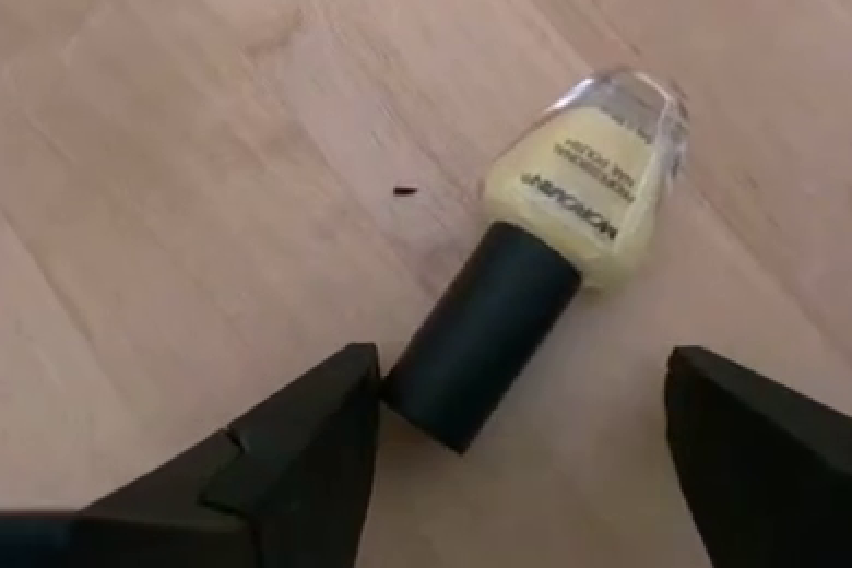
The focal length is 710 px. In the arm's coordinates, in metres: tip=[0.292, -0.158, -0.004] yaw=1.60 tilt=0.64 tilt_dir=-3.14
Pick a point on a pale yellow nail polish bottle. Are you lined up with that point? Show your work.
Pale yellow nail polish bottle: pixel (560, 223)
Where the gripper would land if lowered straight down: (518, 369)
Error right in the image: about 0.005 m
Error up in the image: about 0.018 m
Image right, in the arm's axes = (cos(yaw), sin(yaw)) = (cos(1.60), sin(1.60)) = (-0.029, 1.000)
Image up, in the arm's axes = (-sin(yaw), cos(yaw)) = (-1.000, -0.029)
Move = error right * image right + error up * image up = 0.005 * (-0.029, 1.000) + 0.018 * (-1.000, -0.029) = (-0.018, 0.004) m
Goal = tip + move = (0.292, -0.158) + (-0.018, 0.004) = (0.274, -0.154) m
Length of the move = sqrt((-0.018)^2 + 0.004^2) = 0.018 m
Lined up (within 0.02 m)? 0.018 < 0.02, so yes
